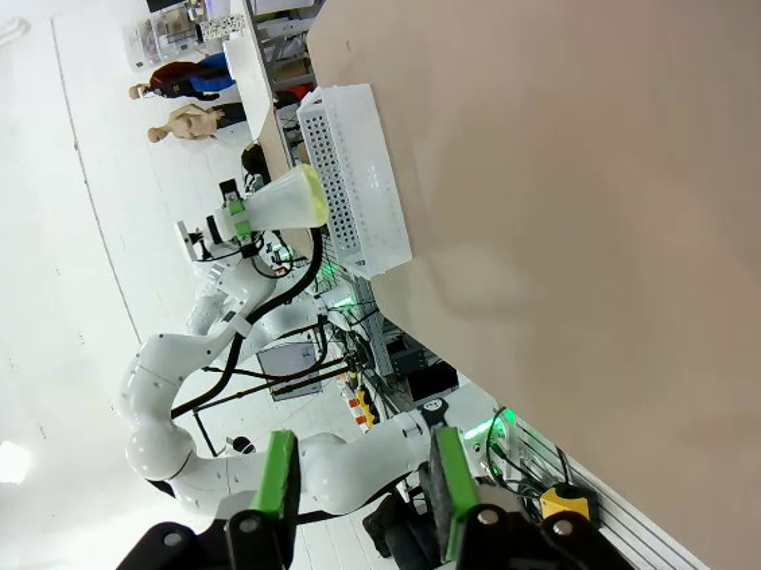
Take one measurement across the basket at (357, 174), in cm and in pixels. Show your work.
Real span ≈ 27.4 cm
Edge pixels: (330, 87), (381, 272)
Span in pixels = sqrt((381 - 330)^2 + (272 - 87)^2) = 192 px
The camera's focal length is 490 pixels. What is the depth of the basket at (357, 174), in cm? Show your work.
Depth = focal length * real span / span in pixels = 490 * 27.4 / 192 = 69.9 cm
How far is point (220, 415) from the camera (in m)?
4.202
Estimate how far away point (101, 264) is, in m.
4.289
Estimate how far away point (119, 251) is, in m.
4.333
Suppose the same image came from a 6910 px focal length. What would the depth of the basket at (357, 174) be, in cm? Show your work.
Depth = focal length * real span / span in pixels = 6910 * 27.4 / 192 = 986.1 cm
